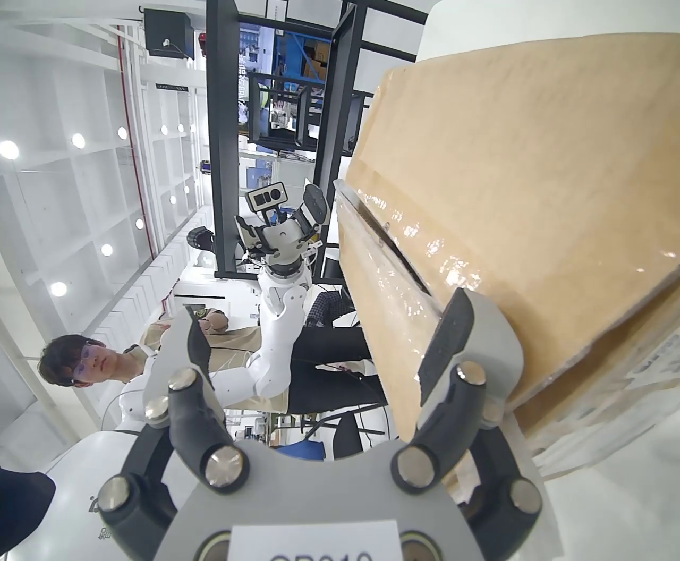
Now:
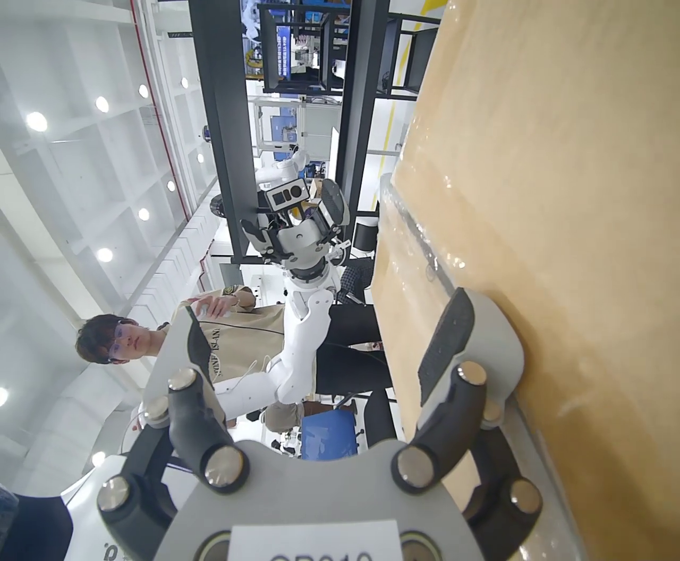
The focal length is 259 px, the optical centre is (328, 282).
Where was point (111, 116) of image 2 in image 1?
[86, 153]
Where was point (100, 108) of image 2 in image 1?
[76, 144]
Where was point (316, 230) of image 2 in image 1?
[298, 229]
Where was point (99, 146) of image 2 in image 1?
[69, 180]
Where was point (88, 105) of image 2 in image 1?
[64, 140]
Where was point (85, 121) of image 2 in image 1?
[58, 155]
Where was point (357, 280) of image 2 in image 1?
[326, 311]
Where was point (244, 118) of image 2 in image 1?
[236, 157]
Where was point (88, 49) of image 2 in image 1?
[73, 89]
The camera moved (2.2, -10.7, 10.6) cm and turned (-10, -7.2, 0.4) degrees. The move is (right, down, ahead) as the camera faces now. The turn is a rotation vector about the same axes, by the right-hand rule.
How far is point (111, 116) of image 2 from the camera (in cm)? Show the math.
Match in image 1: (86, 153)
Lens distortion: too large to triangulate
Estimated depth ≈ 359.6 cm
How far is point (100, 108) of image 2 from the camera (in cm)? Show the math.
Match in image 1: (76, 144)
Lens distortion: too large to triangulate
Estimated depth ≈ 342.1 cm
